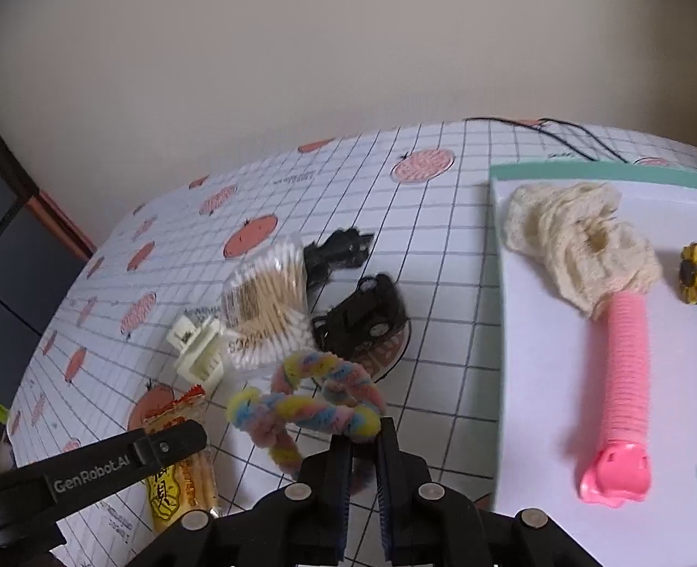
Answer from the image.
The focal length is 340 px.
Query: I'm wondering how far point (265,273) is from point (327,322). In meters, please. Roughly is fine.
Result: 0.05 m
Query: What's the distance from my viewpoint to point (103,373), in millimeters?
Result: 332 mm
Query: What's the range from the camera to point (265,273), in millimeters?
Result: 219 mm
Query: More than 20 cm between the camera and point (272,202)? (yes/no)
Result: yes
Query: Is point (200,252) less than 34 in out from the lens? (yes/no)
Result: yes
